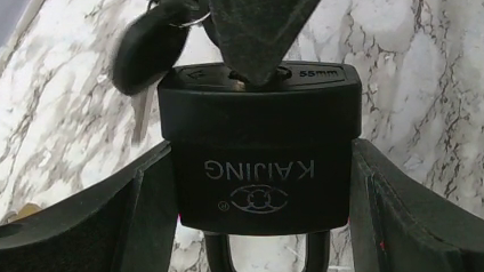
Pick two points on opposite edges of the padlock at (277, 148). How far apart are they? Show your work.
Real span ≈ 5.1 cm
Edge pixels: (171, 148), (351, 148)
Span in pixels = 351 - 171 = 180 px
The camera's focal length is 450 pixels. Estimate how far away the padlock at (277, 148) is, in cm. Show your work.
Depth = focal length * real span / span in pixels = 450 * 5.1 / 180 = 12.8 cm
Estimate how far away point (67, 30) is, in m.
0.449
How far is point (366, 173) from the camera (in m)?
0.111
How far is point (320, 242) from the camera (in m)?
0.139
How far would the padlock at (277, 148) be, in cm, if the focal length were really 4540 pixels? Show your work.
Depth = focal length * real span / span in pixels = 4540 * 5.1 / 180 = 128.6 cm
